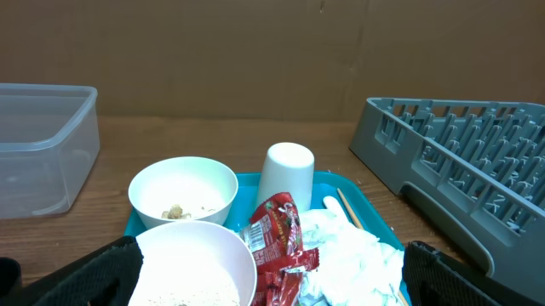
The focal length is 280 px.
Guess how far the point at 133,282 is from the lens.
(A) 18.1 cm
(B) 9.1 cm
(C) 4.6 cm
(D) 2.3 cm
B
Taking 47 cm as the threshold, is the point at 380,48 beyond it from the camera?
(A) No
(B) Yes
B
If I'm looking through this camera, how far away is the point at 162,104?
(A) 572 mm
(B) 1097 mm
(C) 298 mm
A
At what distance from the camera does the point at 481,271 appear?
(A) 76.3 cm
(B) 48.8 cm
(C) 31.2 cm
C
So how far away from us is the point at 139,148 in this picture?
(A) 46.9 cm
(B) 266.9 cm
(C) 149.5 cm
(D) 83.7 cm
A
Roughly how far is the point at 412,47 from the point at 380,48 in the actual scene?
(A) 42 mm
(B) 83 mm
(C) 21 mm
B
